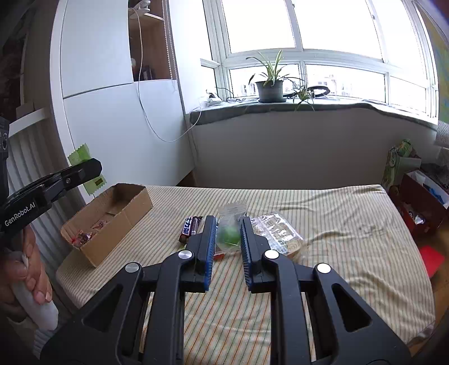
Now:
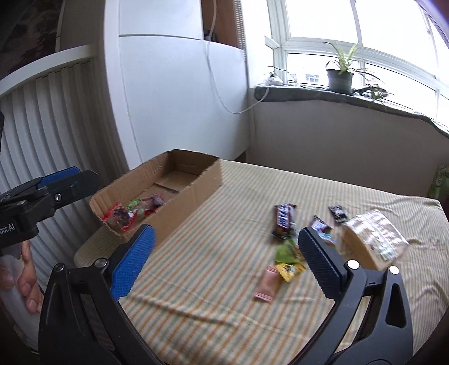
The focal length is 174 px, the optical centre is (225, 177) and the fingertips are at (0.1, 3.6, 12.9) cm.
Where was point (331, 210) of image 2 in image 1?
[236, 217]
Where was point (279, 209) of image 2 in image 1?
[185, 222]
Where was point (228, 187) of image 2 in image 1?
[156, 208]
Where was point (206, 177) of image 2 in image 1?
[134, 203]
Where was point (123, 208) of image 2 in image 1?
[83, 233]
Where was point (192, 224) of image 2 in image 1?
[128, 239]
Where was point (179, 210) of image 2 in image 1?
[116, 229]
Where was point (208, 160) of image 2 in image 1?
[138, 190]
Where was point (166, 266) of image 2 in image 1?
[110, 268]
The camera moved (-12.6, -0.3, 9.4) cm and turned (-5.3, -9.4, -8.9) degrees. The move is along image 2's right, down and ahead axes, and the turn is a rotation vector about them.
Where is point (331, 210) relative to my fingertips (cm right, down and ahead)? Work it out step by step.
Match in image 1: (236, 217)
Lens distortion: too large to triangulate
Estimated depth ~ 27.8 cm
Right of the camera ~ 20.0 cm
Down from the camera ~ 6.2 cm
From the fingertips = (right, down, depth) - fingertips = (20.0, 6.2, 27.8) - (0.1, 3.6, 12.9) = (19.9, 2.6, 14.9) cm
Between the fingers? no
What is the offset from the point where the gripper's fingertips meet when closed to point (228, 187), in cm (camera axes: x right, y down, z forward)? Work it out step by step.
Match in image 1: (156, 208)
Lens distortion: too large to triangulate
Estimated depth ~ 37.9 cm
Right of the camera ~ 0.6 cm
Down from the camera ~ 2.0 cm
From the fingertips = (right, down, depth) - fingertips = (0.6, 2.0, 37.9) - (0.1, 3.6, 12.9) = (0.5, -1.6, 25.0) cm
Between the fingers? no
